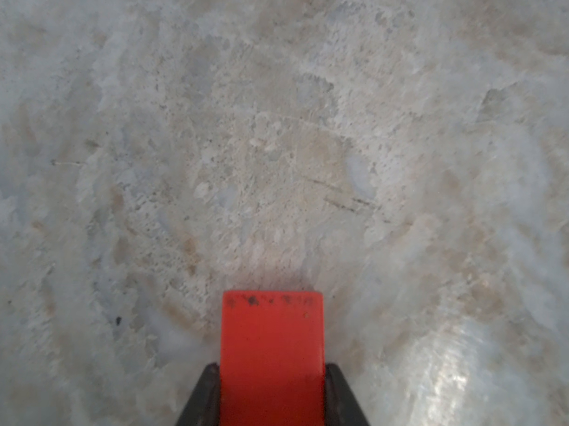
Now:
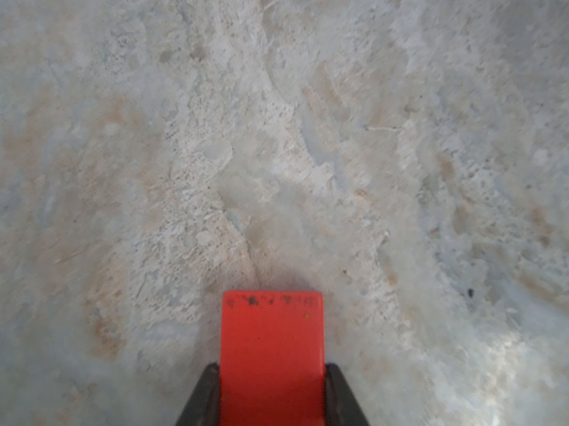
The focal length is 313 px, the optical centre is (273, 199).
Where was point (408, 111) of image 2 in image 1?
[93, 146]
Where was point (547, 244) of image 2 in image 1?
[193, 273]
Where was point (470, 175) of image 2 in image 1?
[137, 207]
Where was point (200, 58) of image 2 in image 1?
out of view
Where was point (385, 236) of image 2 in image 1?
[52, 267]
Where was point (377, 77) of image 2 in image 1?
[71, 115]
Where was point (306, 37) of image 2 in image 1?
[15, 76]
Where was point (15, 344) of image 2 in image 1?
out of view
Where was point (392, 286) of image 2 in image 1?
[49, 315]
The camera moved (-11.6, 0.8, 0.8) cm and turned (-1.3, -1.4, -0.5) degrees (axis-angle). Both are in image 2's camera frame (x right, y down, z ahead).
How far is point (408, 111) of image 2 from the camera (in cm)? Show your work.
Match in image 1: (93, 146)
Lens distortion: small
With the camera's turn undone = (93, 146) rotated by (1.3, 1.4, 0.5) degrees = (103, 138)
Parallax in x = 103 - 408 = -305 px
Pixels from centre = 103 - 273 = -170 px
Depth = (focal length * move right - pixels from centre * move ahead) / parallax = (313 * (-11.6) - (-170) * 0.8) / (-305) = (-3630.8 - (-136)) / (-305) = -3494.8 / (-305) = 11.5 cm
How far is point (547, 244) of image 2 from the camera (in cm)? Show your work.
Match in image 1: (193, 273)
Lens distortion: small
With the camera's turn undone = (193, 273) rotated by (1.3, 1.4, 0.5) degrees = (201, 264)
Parallax in x = 201 - 547 = -346 px
Pixels from centre = 201 - 273 = -72 px
Depth = (focal length * move right - pixels from centre * move ahead) / parallax = (313 * (-11.6) - (-72) * 0.8) / (-346) = (-3630.8 - (-57.6)) / (-346) = -3573.2 / (-346) = 10.3 cm
